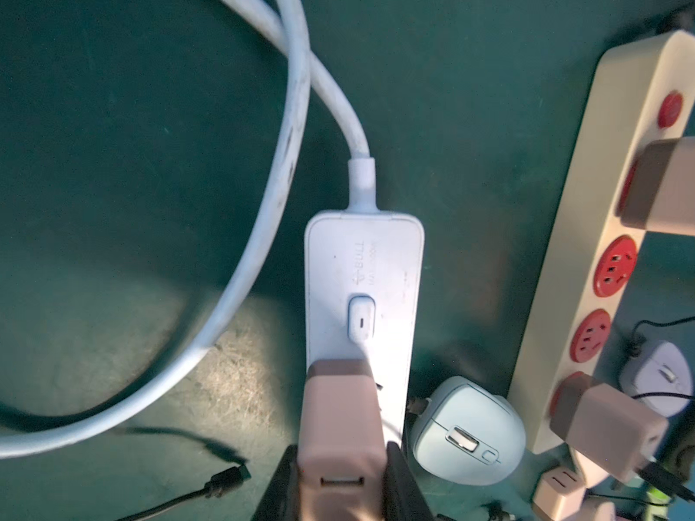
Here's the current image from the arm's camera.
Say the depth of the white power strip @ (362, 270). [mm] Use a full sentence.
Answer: Along the camera's viewing axis, the white power strip @ (362, 270) is 102 mm out.
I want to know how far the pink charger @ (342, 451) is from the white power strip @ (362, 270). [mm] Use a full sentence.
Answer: Measured in 3D, the distance from the pink charger @ (342, 451) to the white power strip @ (362, 270) is 52 mm.
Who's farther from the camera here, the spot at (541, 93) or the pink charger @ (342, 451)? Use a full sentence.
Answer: Of the spot at (541, 93) and the pink charger @ (342, 451), the one with the larger depth is the spot at (541, 93).
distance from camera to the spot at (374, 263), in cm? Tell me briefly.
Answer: The spot at (374, 263) is at a depth of 10.2 cm.
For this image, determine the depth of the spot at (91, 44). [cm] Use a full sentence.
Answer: The camera is separated from the spot at (91, 44) by 8.8 cm.
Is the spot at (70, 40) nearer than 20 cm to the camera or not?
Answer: Yes
